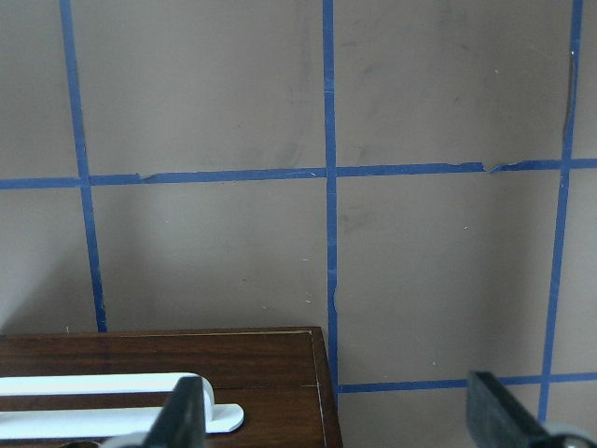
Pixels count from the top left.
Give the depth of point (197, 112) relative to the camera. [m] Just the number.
0.415
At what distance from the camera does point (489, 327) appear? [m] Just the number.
0.466
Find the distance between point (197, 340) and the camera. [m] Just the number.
0.431
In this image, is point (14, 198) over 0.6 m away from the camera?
No.
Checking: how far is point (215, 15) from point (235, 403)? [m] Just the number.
0.338
